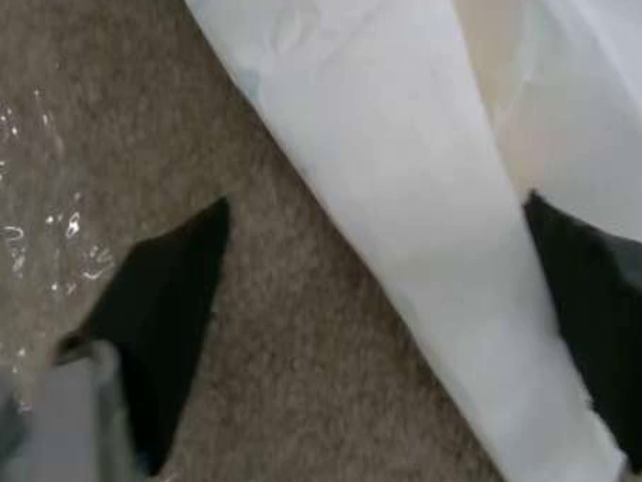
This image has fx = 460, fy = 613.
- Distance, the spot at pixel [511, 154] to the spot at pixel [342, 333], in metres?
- approx 0.068 metres
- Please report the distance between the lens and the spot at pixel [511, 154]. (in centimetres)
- The spot at pixel [511, 154] sits about 14.1 centimetres away.
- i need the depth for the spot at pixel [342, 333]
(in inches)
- The camera is 5.0 inches from the spot at pixel [342, 333].
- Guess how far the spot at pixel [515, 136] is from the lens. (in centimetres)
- Depth: 14.1 centimetres.
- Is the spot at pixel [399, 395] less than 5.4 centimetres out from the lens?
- No
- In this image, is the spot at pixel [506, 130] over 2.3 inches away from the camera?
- Yes
